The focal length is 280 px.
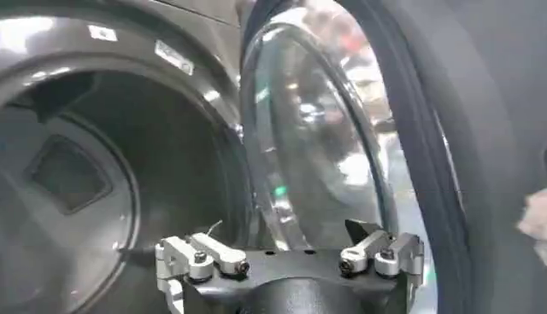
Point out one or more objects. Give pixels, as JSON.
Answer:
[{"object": "dark drum", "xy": [77, 180]}, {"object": "door", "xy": [315, 145]}]

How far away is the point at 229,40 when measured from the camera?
2.001 feet

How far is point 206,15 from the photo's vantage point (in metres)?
0.55

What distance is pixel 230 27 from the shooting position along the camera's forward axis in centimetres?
61.8

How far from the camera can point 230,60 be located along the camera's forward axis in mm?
597

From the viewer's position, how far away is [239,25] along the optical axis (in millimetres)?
661

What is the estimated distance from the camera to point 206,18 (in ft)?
1.79

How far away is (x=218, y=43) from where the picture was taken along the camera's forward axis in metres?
0.57
